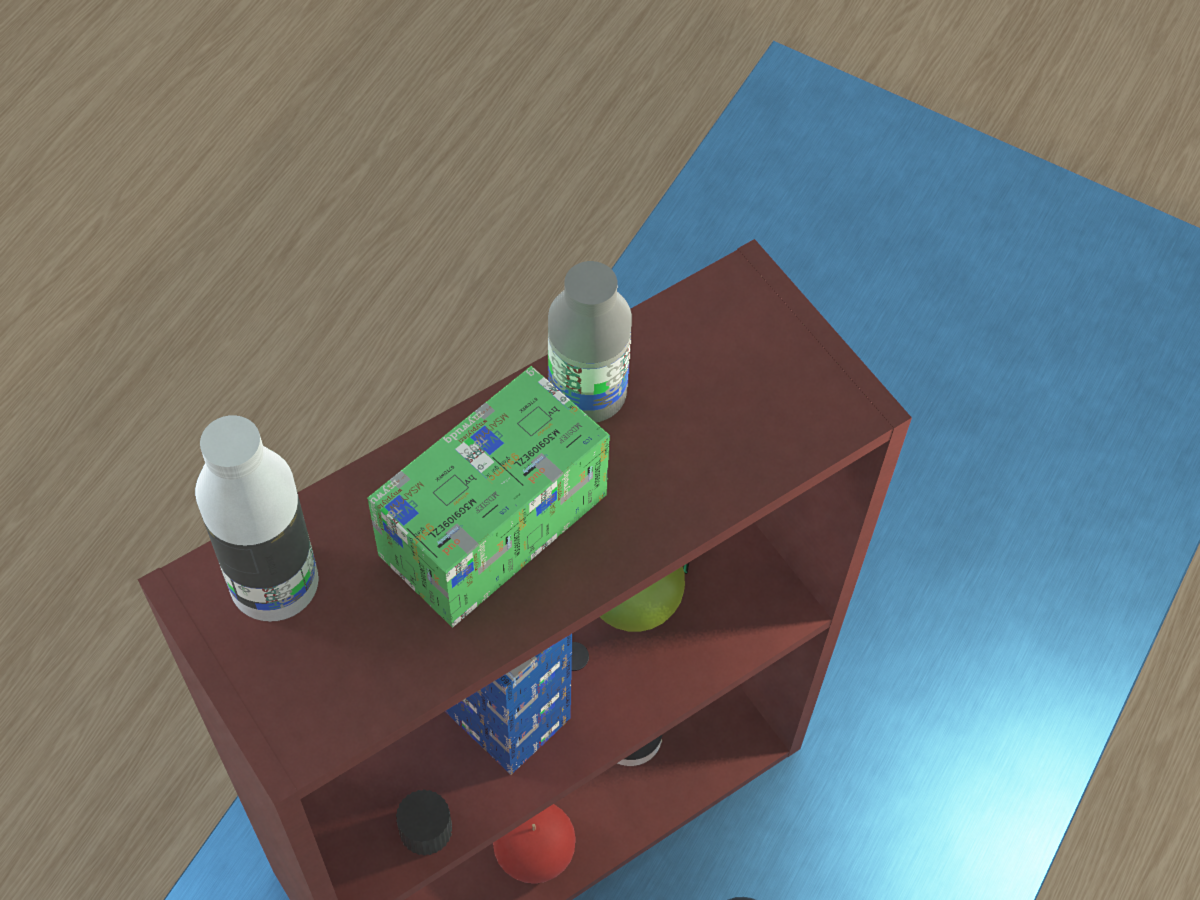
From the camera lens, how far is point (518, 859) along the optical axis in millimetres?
1484

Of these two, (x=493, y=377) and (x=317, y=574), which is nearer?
(x=317, y=574)

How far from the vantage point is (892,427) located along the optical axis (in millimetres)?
1104

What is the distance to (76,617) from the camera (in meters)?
2.394

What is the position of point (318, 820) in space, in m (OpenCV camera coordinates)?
(-0.198, 0.261, 1.263)

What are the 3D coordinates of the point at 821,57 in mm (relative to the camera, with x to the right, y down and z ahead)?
(360, -638, 2915)

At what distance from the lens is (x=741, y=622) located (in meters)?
1.346

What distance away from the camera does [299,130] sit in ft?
9.240

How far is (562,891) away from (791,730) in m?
0.241

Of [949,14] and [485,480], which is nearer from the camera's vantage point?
[485,480]

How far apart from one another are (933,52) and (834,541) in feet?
6.042

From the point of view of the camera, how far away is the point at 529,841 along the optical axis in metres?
1.484

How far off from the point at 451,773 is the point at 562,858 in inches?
9.79

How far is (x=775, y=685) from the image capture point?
153.7 centimetres

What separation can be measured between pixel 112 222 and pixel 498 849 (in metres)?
1.544

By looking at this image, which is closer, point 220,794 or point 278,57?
point 220,794

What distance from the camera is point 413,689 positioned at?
1.011m
